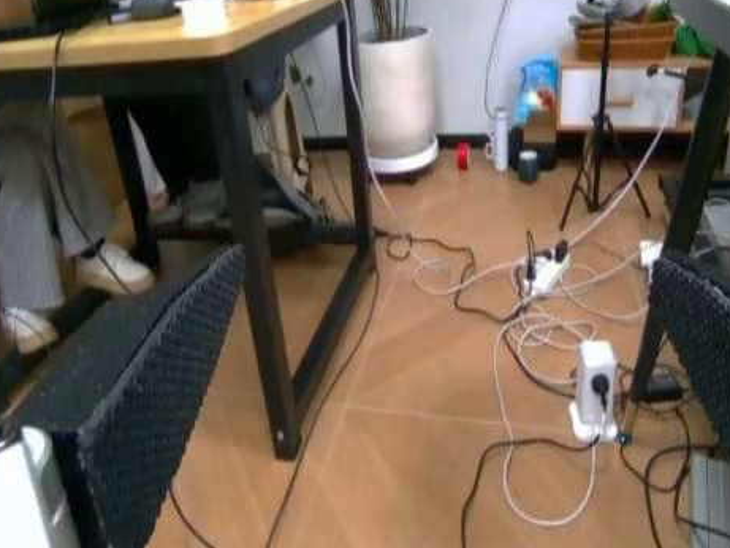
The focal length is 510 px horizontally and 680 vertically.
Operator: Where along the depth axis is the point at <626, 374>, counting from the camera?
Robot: 1.26 meters
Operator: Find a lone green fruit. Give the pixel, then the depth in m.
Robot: No lone green fruit in this image
